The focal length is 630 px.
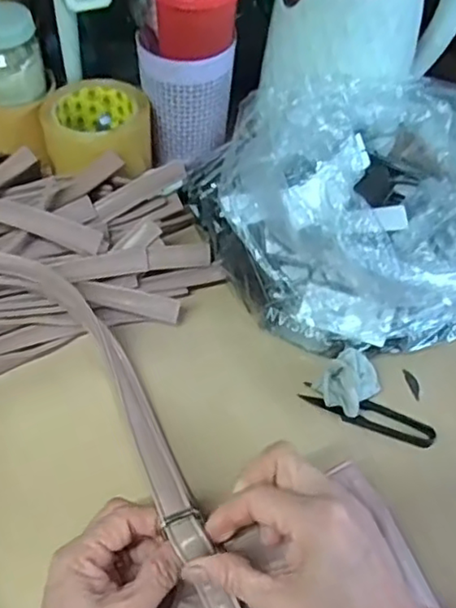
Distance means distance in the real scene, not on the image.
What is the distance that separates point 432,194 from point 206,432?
27.5cm

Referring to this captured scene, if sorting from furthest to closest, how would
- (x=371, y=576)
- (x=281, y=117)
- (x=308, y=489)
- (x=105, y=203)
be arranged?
(x=105, y=203) > (x=281, y=117) > (x=308, y=489) > (x=371, y=576)

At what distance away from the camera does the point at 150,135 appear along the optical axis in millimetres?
632

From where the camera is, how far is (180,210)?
57.9 cm

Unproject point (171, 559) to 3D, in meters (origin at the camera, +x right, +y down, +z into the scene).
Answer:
(-0.031, 0.144, 0.339)

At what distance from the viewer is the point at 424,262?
479 mm

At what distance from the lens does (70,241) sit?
1.672 feet

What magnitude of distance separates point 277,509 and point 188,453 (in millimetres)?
144

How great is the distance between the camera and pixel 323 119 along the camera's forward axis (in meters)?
0.458

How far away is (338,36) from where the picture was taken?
568 millimetres

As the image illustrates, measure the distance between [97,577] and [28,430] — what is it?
0.463 feet

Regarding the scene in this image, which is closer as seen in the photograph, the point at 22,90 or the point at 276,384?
the point at 276,384

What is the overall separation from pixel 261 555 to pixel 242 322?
21.7 centimetres

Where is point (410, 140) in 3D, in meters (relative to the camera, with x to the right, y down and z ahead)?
(0.172, -0.154, 0.628)

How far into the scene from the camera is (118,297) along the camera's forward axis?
19.71 inches

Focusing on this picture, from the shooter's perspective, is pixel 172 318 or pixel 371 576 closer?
pixel 371 576

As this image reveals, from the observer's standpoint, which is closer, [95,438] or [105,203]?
[95,438]

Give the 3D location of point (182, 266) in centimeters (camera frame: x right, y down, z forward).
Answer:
(-4.0, -3.2, 54.0)

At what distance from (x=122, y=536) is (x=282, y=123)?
305 mm

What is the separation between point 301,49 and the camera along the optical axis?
0.593 meters

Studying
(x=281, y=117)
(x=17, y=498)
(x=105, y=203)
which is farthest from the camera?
(x=105, y=203)

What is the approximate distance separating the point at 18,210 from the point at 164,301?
0.139 meters

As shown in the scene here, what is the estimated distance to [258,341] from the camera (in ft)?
1.709
